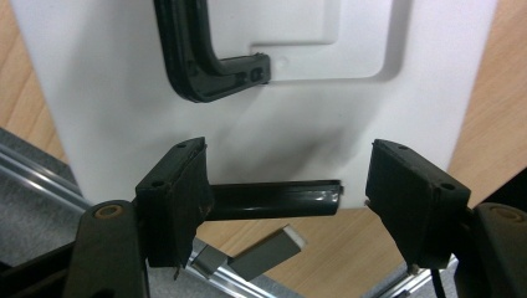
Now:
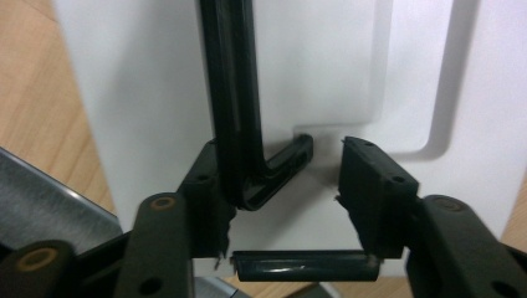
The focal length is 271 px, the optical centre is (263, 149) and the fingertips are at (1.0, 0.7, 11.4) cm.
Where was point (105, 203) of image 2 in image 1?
[52, 148]
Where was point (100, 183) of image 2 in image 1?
[45, 125]
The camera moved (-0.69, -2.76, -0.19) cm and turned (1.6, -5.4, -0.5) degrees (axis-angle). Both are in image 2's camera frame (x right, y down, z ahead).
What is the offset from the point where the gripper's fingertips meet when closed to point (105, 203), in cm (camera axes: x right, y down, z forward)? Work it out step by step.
Match in image 1: (52, 148)
Lens distortion: small
With the camera's turn undone = (52, 148) rotated by (-1.6, 5.4, 0.5) degrees = (90, 154)
Disparity in y = 154 - 203 = -49 px
Pixels from centre = 154 - 149 = 5 px
Depth = (focal length * move down - pixels from centre * move ahead) / disparity = (271 * (-2.76) - 5 * (-0.19)) / (-49) = (-747.96 - (-0.95)) / (-49) = -747.01 / (-49) = 15.2 cm
Right of the camera ≈ -9.0 cm
Down from the camera ≈ 3.1 cm
Offset = (right, down, depth) - fingertips = (-9.0, 3.1, 15.2) - (1.0, 0.7, 11.4) = (-10.0, 2.4, 3.8) cm
Would closing now pinch that exact spot? no
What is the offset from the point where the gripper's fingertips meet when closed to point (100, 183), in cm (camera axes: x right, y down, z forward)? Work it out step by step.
Match in image 1: (45, 125)
Lens distortion: small
With the camera's turn undone = (45, 125) rotated by (-1.6, 5.4, 0.5) degrees = (85, 132)
Disparity in y = 132 - 183 = -51 px
Pixels from centre = 132 - 149 = -17 px
Depth = (focal length * move down - pixels from centre * move ahead) / disparity = (271 * (-2.76) - (-17) * (-0.19)) / (-51) = (-747.96 - 3.23) / (-51) = -751.19 / (-51) = 14.7 cm
Right of the camera ≈ -9.0 cm
Down from the camera ≈ 1.9 cm
Offset = (right, down, depth) - fingertips = (-9.0, 1.9, 14.7) - (1.0, 0.7, 11.4) = (-10.0, 1.2, 3.3) cm
Would closing now pinch that exact spot? no
